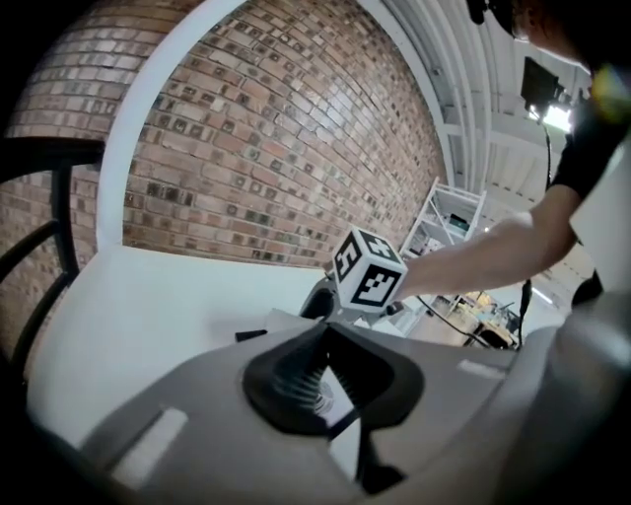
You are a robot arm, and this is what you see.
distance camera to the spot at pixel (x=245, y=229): 612 millimeters.
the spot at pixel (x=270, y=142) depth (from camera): 504 millimeters.
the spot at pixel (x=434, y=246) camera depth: 1804 millimeters.
